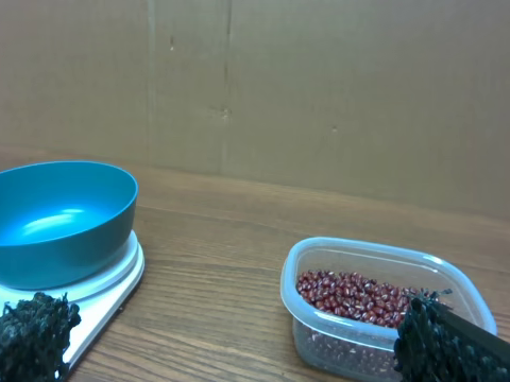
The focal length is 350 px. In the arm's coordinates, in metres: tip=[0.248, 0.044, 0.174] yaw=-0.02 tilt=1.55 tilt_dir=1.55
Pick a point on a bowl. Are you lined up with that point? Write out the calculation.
Bowl: pixel (34, 223)
Spot straight below the gripper: below the image
Offset right in the image ~ -0.219 m
Offset up in the image ~ 0.257 m
Image right, in the arm's axes = (cos(yaw), sin(yaw)) = (cos(-0.02), sin(-0.02)) = (1.000, -0.020)
Image up, in the arm's axes = (-sin(yaw), cos(yaw)) = (0.020, 1.000)
Move = offset right * image right + offset up * image up = -0.219 * (1.000, -0.020) + 0.257 * (0.020, 1.000) = (-0.214, 0.261) m
New position = tip + move = (0.248, 0.044) + (-0.214, 0.261) = (0.034, 0.305) m
Distance to move = sqrt((-0.214)**2 + 0.261**2) = 0.338 m
Lined up (within 0.02 m)? 0.338 >= 0.02, so no
